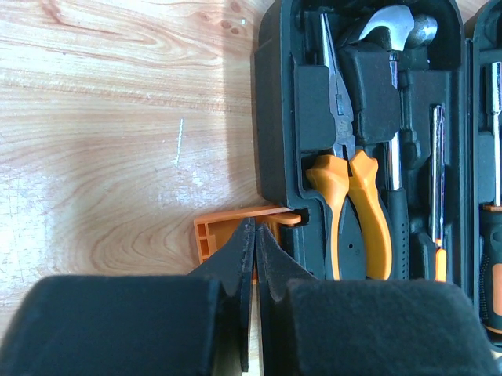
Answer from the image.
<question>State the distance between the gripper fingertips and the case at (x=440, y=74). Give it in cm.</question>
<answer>15.5 centimeters</answer>
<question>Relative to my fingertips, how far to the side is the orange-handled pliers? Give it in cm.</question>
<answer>4.6 centimeters right</answer>
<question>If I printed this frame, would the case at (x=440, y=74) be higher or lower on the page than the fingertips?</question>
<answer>higher</answer>
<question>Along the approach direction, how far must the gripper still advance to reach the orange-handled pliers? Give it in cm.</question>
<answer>2.8 centimeters</answer>
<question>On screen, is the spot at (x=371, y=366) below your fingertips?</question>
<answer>yes</answer>
